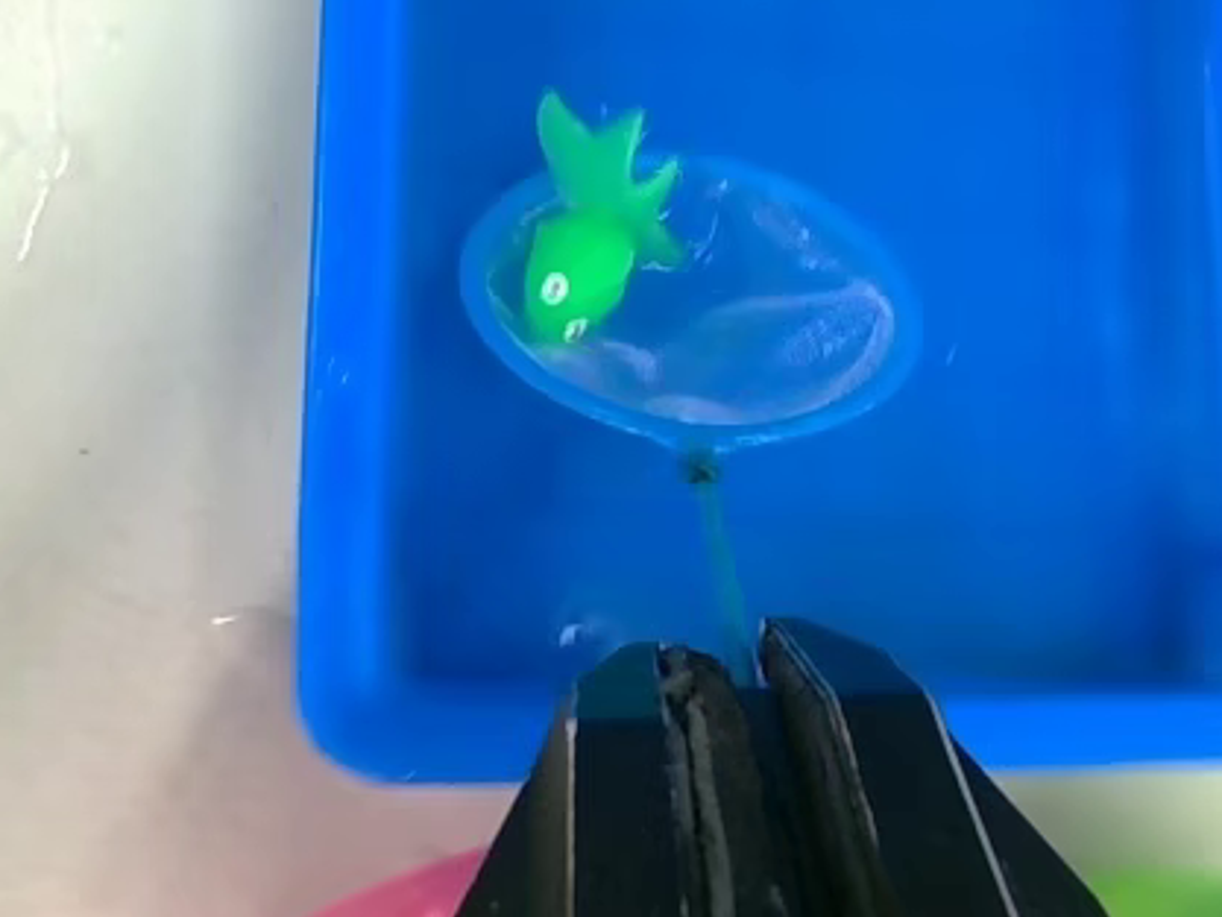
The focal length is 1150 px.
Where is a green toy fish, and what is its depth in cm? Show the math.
Location: (587, 250)
Edge pixels: (598, 324), (614, 120)
Apparent span = √((614 - 598)² + (324 - 120)²) = 205 px
Real span ≈ 3.5 cm
Distance from the camera = focal length · real span / apparent span = 1150 · 3.5 / 205 = 19.6 cm
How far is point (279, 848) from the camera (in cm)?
19.3
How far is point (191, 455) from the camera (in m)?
0.195
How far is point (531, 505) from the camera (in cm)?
20.1
